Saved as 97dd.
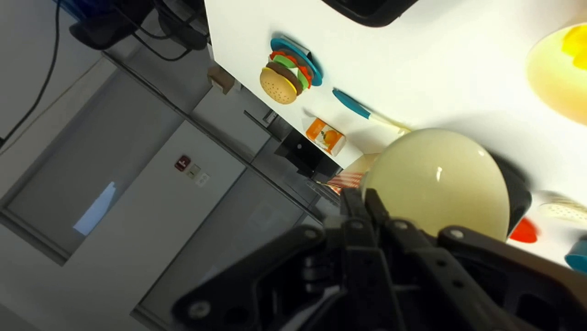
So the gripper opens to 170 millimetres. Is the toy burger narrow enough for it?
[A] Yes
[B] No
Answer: [A]
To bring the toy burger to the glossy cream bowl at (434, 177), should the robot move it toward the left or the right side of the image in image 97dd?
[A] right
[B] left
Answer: [A]
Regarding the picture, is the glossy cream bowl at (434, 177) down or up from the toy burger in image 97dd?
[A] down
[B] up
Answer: [A]
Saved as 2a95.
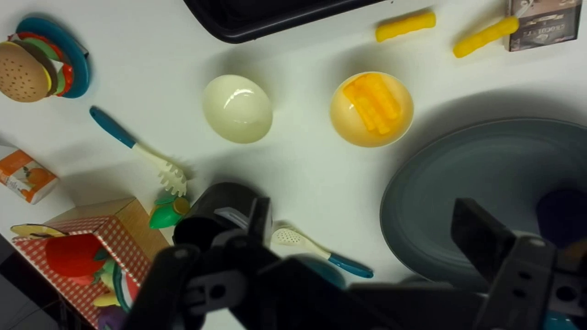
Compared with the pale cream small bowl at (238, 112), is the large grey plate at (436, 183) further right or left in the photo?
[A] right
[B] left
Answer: [A]
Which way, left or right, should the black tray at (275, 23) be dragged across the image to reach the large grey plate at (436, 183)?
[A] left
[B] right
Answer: [B]
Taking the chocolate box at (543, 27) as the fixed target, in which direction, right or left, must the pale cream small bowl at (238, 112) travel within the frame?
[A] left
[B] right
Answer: [B]
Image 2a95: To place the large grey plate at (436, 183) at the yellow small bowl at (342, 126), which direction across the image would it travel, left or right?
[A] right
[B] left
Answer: [B]
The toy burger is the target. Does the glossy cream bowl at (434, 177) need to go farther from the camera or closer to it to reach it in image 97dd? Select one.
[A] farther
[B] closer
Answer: [A]
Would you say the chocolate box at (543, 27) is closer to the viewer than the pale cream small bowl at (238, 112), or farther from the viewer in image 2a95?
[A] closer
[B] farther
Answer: [A]
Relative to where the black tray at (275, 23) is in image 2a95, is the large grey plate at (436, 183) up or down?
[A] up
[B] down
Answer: [B]
